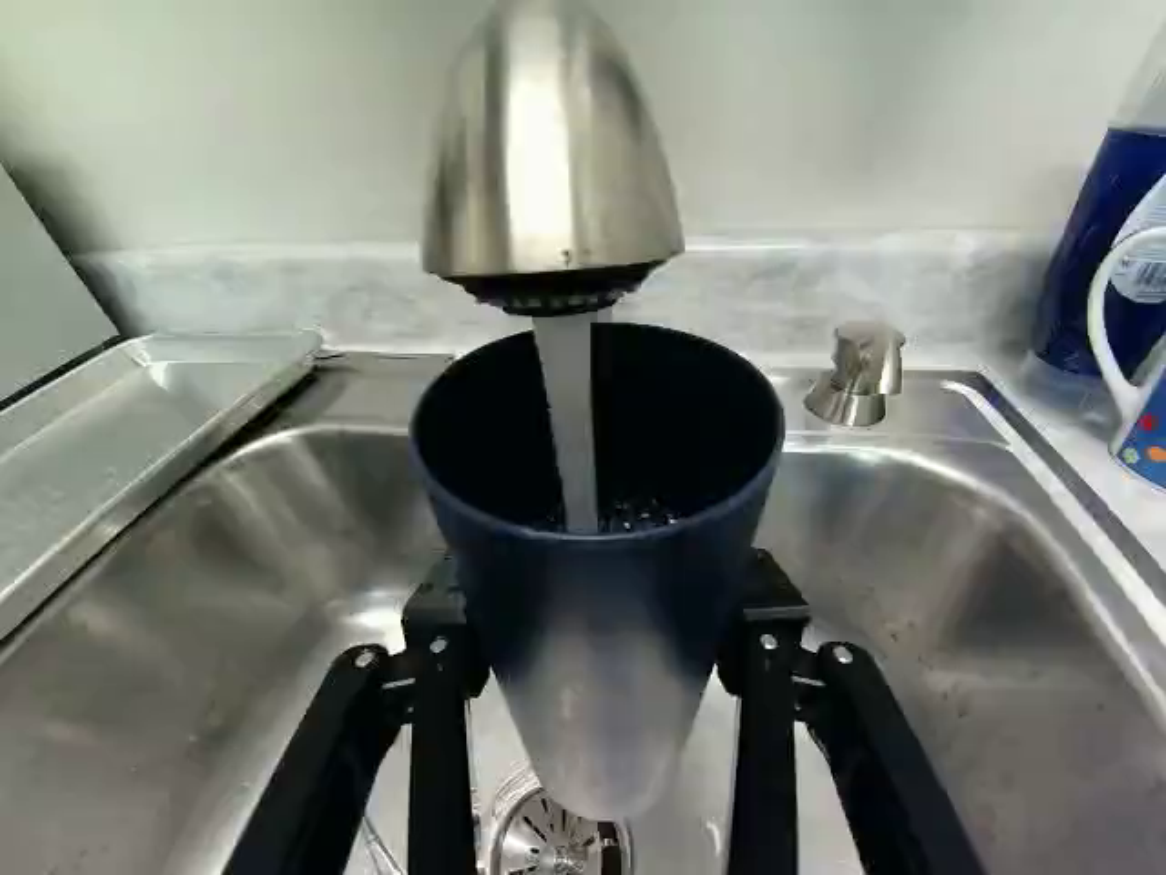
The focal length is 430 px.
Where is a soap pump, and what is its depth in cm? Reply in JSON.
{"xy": [859, 376], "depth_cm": 28.3}
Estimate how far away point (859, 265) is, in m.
0.33
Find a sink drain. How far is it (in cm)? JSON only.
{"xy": [549, 833], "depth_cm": 31.1}
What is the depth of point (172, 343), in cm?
42.9
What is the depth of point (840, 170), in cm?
31.5
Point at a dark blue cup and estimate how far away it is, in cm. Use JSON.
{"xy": [602, 640], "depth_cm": 8.1}
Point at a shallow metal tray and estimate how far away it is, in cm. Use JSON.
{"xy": [153, 438], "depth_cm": 33.5}
